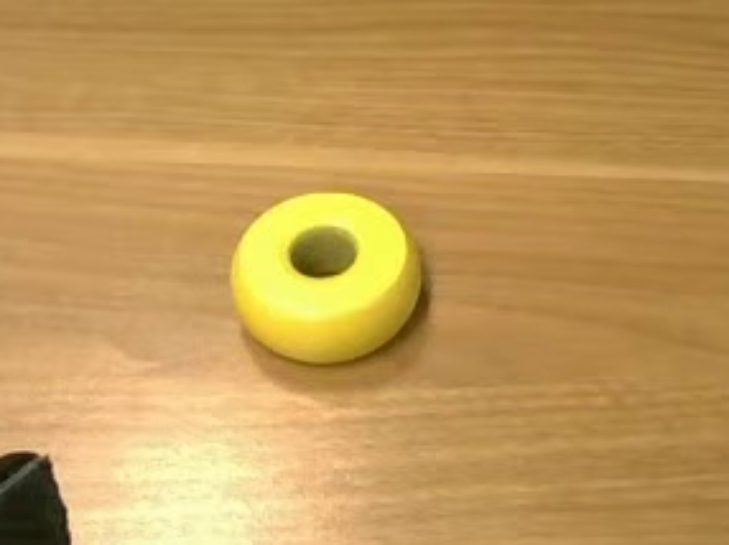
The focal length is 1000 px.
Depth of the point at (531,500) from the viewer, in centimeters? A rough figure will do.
Approx. 23 cm
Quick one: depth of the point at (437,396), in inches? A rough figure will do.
Approx. 10 in
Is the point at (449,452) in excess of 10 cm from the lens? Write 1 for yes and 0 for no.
1
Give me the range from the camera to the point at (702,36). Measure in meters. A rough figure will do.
Approx. 0.35 m
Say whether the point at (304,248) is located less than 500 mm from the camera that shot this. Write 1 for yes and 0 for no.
1
